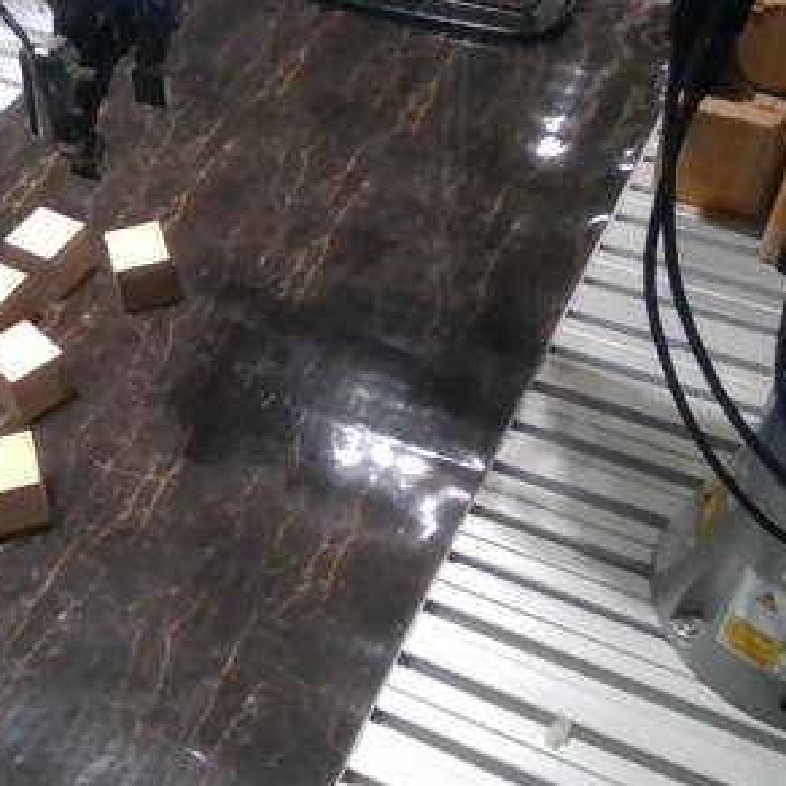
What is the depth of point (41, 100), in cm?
74.5
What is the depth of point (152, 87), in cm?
85.6
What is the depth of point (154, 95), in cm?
86.0
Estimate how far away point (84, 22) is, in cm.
74.0
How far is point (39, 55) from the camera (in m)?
0.726
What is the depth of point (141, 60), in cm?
84.3
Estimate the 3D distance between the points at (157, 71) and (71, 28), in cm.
11.2
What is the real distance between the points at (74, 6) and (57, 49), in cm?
2.7
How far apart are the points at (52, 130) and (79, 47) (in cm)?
5.3
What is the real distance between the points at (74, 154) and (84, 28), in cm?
8.3
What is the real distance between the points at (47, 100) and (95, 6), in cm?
6.2
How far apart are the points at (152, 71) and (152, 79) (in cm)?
0.7
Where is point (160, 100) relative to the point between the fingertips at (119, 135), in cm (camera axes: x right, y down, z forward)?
2.5, -2.9, 2.1
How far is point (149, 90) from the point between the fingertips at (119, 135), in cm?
4.4
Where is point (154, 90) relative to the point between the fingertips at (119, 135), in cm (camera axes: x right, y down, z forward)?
2.2, -3.5, 1.7
